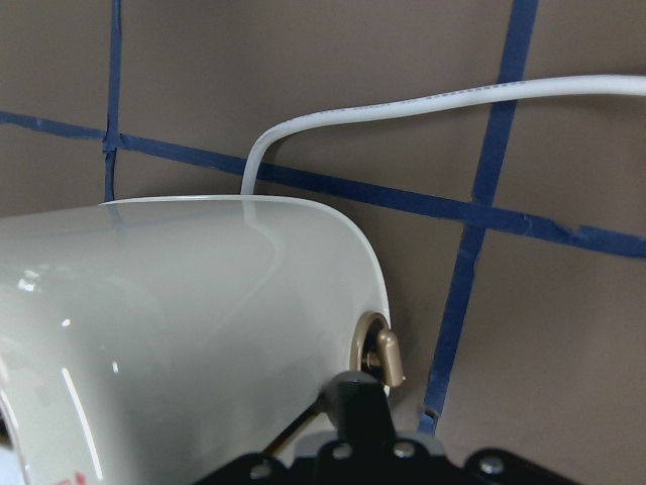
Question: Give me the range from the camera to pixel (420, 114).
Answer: The camera is 22.1 centimetres from pixel (420, 114).

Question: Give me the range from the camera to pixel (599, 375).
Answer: The camera is 20.4 centimetres from pixel (599, 375).

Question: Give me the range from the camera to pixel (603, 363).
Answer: The camera is 20.3 centimetres from pixel (603, 363).

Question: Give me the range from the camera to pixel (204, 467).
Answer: The camera is 12.4 centimetres from pixel (204, 467).

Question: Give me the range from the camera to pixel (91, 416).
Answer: The camera is 11.1 centimetres from pixel (91, 416).

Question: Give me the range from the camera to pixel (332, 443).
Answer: The camera is 11.7 centimetres from pixel (332, 443).

